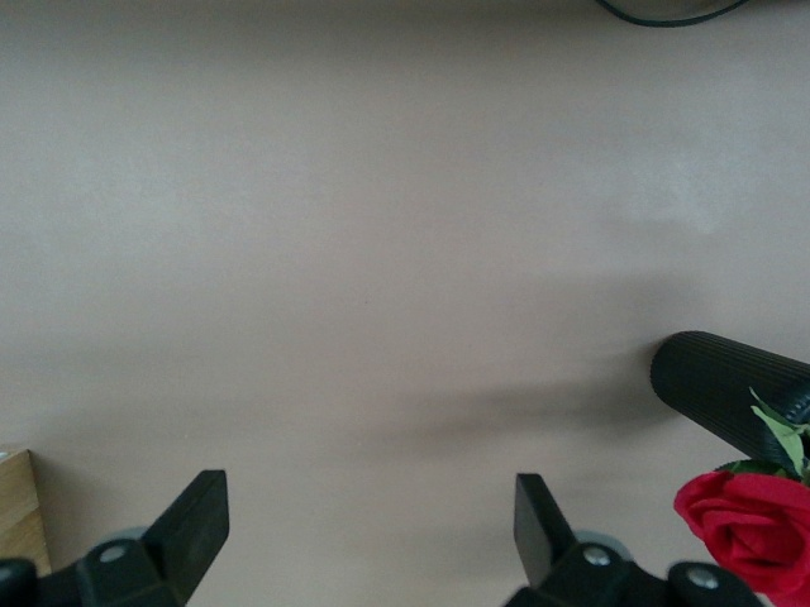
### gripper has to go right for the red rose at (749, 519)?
yes

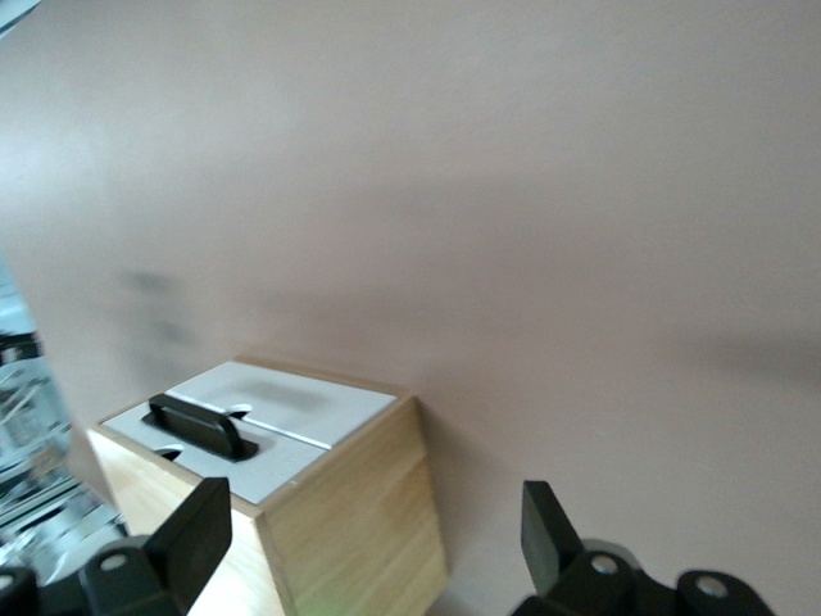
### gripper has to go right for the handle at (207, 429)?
no

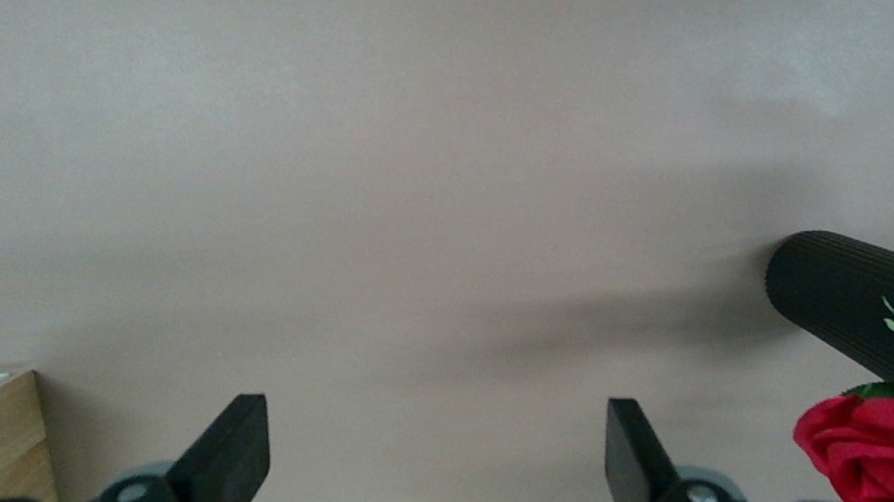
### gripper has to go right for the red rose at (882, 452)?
yes

